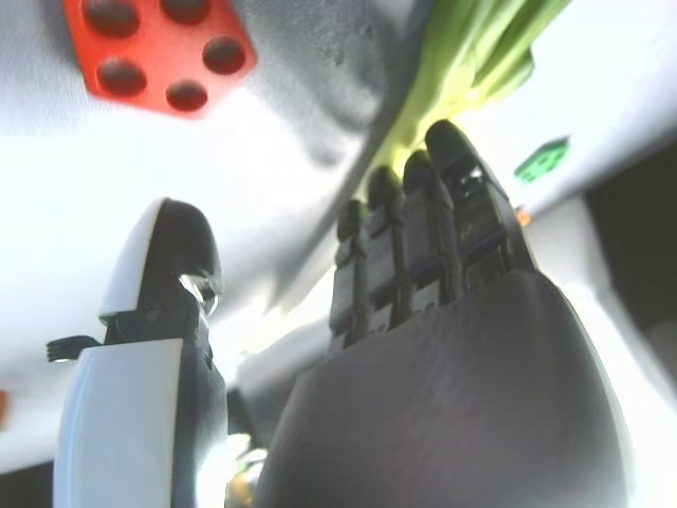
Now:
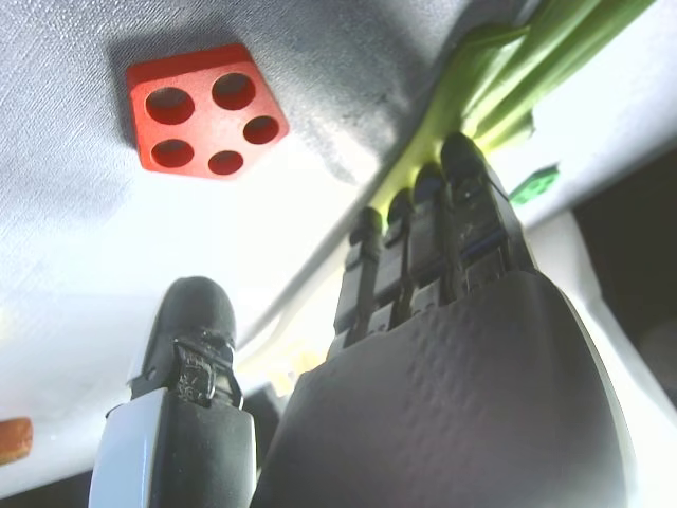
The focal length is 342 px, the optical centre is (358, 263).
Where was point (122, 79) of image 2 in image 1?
out of view
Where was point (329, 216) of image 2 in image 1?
[316, 177]
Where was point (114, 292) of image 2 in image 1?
[84, 250]
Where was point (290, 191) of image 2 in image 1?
[268, 142]
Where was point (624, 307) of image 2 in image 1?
[635, 297]
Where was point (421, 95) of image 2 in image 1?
[412, 32]
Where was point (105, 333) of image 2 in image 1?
[81, 297]
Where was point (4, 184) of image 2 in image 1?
out of view
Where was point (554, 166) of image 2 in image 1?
[564, 140]
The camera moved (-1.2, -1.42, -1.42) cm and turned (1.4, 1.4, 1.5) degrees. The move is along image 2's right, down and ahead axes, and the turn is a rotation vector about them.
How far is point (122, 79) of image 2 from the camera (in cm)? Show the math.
Match in image 1: out of view, so can't triangulate
Depth by eye ≈ 9.4 cm
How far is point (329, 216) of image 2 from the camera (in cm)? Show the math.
Match in image 1: (316, 177)
Lens distortion: small
Corrected for the turn = (316, 177) rotated by (-1.4, -1.4, -1.5) degrees = (306, 187)
Shift in y = 187 - 216 = -29 px
Pixels from centre = 187 - 263 = -76 px
Depth = (focal length · move down - pixels from centre · move ahead) / shift = (342 · (-1.42) - (-76) · (-1.42)) / (-29) = (-485.64 - 107.92) / (-29) = -593.56 / (-29) = 20.5 cm
